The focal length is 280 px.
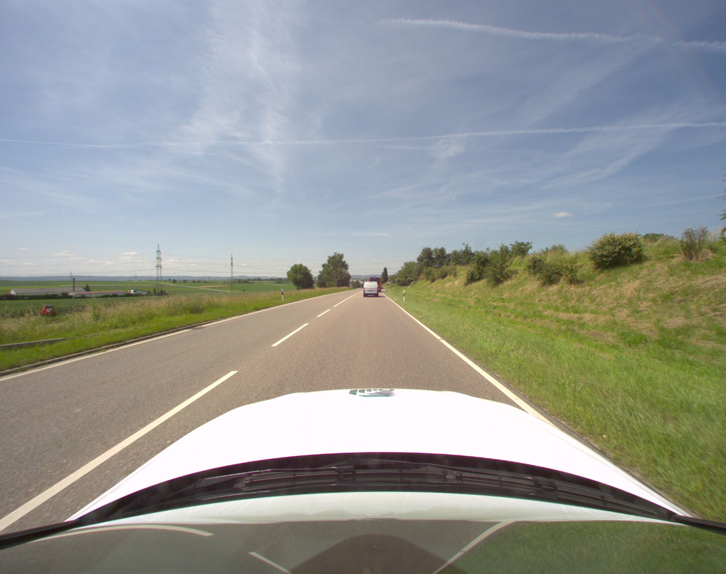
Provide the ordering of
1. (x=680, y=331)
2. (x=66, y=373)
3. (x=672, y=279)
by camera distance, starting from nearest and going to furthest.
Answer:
(x=66, y=373) → (x=680, y=331) → (x=672, y=279)

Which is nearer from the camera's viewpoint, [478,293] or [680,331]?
[680,331]

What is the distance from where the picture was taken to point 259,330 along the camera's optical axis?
9.45 m

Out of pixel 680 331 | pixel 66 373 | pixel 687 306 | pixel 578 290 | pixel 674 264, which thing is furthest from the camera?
pixel 578 290

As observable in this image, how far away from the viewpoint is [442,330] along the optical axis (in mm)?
8346

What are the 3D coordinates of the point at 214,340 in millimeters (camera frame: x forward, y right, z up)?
(7812, -4104, -1447)

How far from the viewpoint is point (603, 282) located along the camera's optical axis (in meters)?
10.1

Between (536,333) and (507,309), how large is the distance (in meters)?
6.60

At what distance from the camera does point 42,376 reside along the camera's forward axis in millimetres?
4904

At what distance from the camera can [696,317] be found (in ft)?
20.7

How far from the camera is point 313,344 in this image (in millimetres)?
7188

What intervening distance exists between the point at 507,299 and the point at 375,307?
797 centimetres

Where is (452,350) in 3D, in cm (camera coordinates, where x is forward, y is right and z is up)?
(629, 203, -141)

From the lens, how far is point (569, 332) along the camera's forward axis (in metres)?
8.17

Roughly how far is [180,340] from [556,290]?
14276mm

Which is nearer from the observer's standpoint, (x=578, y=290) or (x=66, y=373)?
(x=66, y=373)

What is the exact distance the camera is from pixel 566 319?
367 inches

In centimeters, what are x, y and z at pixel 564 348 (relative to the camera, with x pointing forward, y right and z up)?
(536, 393, -119)

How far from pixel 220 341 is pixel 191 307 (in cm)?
798

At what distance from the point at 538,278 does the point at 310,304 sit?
48.4 ft

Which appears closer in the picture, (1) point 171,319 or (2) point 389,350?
(2) point 389,350

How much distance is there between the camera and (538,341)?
6164 millimetres

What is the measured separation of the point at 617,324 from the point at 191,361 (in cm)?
1072
